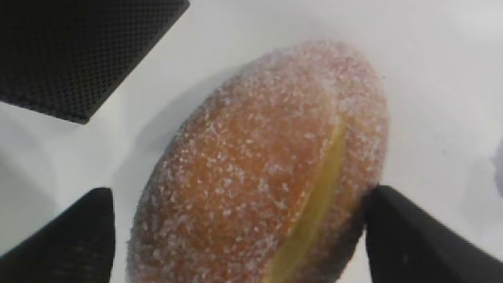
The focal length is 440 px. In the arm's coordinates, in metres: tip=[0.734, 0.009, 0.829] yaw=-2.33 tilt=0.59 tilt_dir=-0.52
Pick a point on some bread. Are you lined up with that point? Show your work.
Bread: at (245, 232)
Spot straight below the gripper: (239, 217)
Gap right in the image ≈ 0.003 m
Gap up in the image ≈ -0.003 m
Image right, in the arm's axes = (cos(yaw), sin(yaw)) = (cos(-2.33), sin(-2.33)) = (-0.688, -0.725)
Image up, in the arm's axes = (-sin(yaw), cos(yaw)) = (0.725, -0.688)
Move = gap right × image right + gap up × image up = 0.003 × (-0.688, -0.725) + (-0.003) × (0.725, -0.688) = (-0.004, 0.000) m
Goal = tip + move = (0.734, 0.009) + (-0.004, 0.000) = (0.730, 0.009) m
Length of the move = √((-0.004)² + 0.000²) = 0.004 m
Lined up (within 0.02 m)? 0.004 < 0.02, so yes
